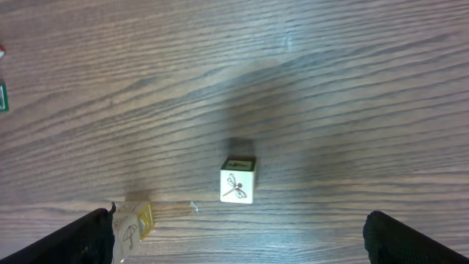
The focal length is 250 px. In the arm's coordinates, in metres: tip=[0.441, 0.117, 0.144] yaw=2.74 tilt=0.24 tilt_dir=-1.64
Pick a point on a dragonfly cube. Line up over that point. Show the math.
Dragonfly cube: pixel (237, 172)
Going straight down, the gripper lands at: (258, 136)
Gap right in the picture ≈ -0.016 m
Gap up in the picture ≈ -0.025 m
Picture right, in the arm's axes = (cos(yaw), sin(yaw)) = (cos(2.74), sin(2.74)) = (-0.920, 0.391)
Picture up, in the arm's axes = (-sin(yaw), cos(yaw)) = (-0.391, -0.920)
Move = gap right * picture right + gap up * picture up = -0.016 * (-0.920, 0.391) + (-0.025) * (-0.391, -0.920) = (0.024, 0.017) m
New position = tip + move = (0.441, 0.117) + (0.024, 0.017) = (0.465, 0.134) m
Length of the move = sqrt(0.024^2 + 0.017^2) = 0.029 m
Lined up already (within 0.02 m)? 0.029 >= 0.02, so no
